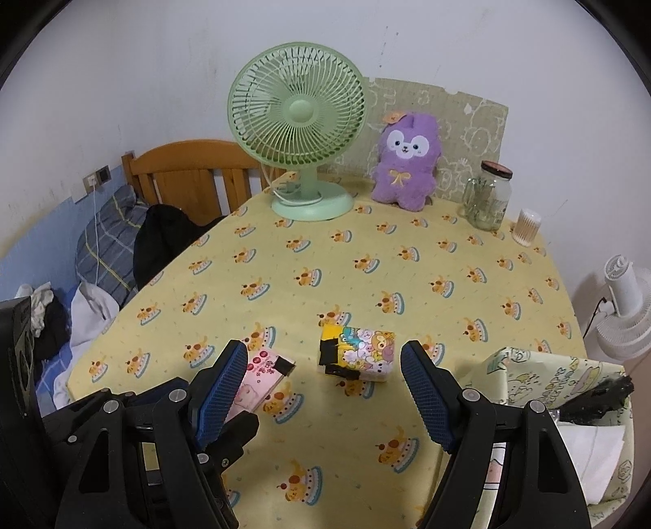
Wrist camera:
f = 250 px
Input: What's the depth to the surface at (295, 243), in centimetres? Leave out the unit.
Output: 40.9
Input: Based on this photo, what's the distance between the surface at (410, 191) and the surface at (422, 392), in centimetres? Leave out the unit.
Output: 46.5
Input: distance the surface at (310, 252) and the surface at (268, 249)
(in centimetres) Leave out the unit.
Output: 7.0
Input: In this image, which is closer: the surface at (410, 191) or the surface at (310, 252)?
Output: surface at (310, 252)
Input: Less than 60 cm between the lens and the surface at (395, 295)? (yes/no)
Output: yes
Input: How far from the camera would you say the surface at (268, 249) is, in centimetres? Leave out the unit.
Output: 40.0
